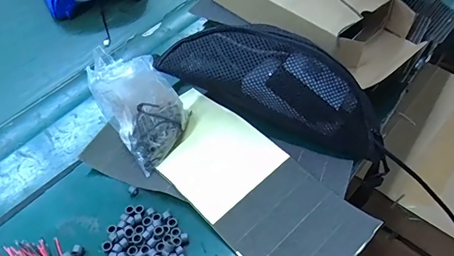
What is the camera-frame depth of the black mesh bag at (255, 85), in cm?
46.0
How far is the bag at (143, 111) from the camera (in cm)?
43.5
